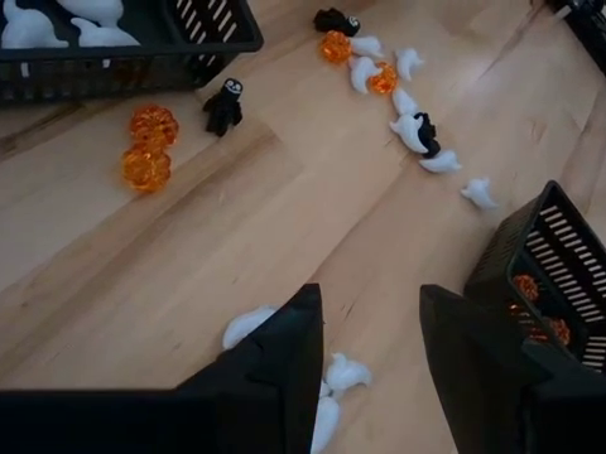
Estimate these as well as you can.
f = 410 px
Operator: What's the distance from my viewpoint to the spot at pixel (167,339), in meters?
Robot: 0.194 meters.
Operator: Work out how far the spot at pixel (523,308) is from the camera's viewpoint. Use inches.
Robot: 9.6 inches.
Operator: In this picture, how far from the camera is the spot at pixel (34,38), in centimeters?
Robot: 19.8 centimeters.
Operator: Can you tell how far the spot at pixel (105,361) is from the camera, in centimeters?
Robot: 18.1 centimeters.
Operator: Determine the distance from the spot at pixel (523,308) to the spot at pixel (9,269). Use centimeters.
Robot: 26.7 centimeters.
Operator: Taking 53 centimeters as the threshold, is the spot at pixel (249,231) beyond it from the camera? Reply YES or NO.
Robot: NO.
